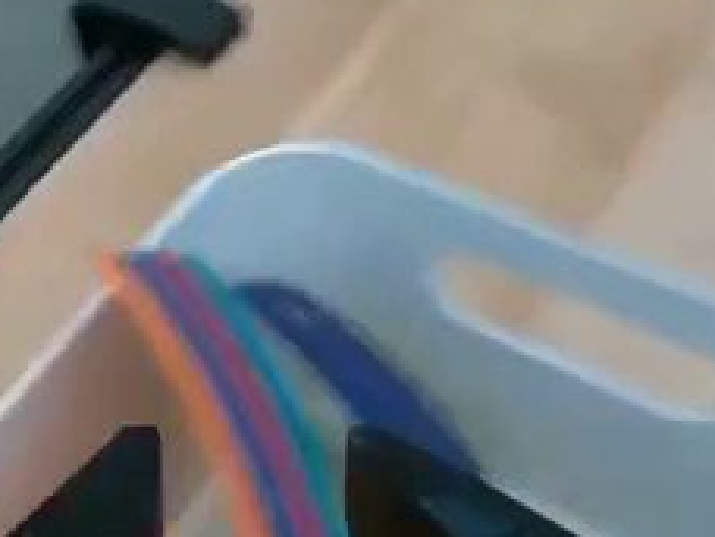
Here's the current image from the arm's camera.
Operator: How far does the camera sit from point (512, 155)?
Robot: 0.303 meters.
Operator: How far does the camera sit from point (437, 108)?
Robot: 0.315 meters.
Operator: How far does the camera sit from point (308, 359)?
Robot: 0.201 meters.
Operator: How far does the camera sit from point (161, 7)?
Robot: 0.335 meters.
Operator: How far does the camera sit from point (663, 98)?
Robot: 0.317 meters.
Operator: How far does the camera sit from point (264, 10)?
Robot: 0.346 meters.
